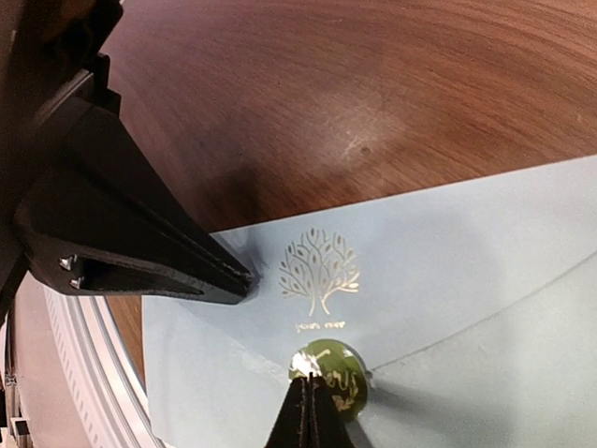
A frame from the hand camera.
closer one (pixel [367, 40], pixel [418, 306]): pixel [418, 306]
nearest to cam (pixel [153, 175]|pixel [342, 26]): pixel [153, 175]
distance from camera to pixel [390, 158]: 100 millimeters
